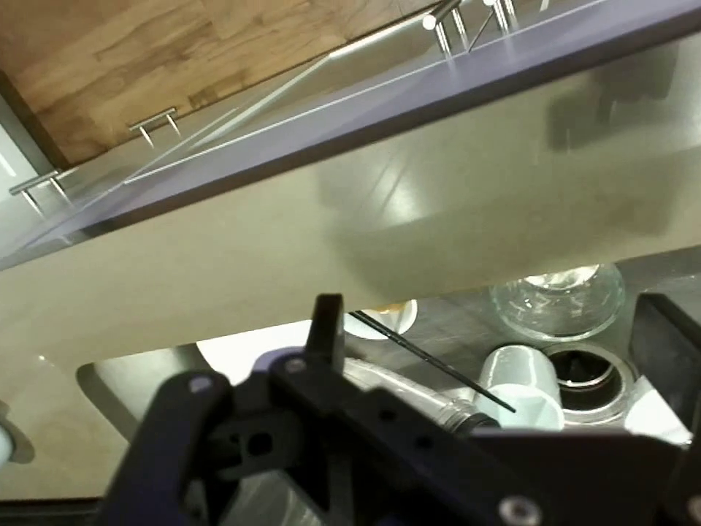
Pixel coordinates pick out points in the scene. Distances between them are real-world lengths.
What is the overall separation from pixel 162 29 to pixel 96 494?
1.035 meters

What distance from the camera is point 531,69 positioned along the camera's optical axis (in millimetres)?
238

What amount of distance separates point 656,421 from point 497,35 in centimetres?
39.4

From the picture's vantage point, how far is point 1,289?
427mm

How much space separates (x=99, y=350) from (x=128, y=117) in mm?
1150

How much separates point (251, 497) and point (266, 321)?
370 millimetres

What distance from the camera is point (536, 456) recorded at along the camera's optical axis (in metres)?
0.088

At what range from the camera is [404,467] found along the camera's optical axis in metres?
0.079

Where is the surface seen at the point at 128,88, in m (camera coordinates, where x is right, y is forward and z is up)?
(-0.546, 1.377, 0.432)

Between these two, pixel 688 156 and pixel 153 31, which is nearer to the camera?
pixel 688 156

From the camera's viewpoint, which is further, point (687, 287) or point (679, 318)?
point (687, 287)

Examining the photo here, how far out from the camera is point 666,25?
20.5cm

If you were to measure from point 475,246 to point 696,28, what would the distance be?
130mm

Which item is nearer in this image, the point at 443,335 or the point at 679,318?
the point at 679,318

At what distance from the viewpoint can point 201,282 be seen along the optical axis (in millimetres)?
352

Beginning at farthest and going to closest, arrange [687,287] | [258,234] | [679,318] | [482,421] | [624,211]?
[687,287] → [482,421] → [258,234] → [624,211] → [679,318]

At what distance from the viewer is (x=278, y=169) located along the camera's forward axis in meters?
0.292

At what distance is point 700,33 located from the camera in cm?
18.7

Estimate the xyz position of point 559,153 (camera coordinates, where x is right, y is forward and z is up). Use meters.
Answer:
(0.092, 0.229, 0.048)

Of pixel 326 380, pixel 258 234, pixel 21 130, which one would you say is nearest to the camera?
pixel 326 380

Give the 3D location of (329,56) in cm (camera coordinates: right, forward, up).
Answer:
(-4.0, 106.9, 40.9)

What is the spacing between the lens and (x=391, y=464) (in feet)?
0.267

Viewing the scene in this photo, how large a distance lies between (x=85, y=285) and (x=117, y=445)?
0.198 metres
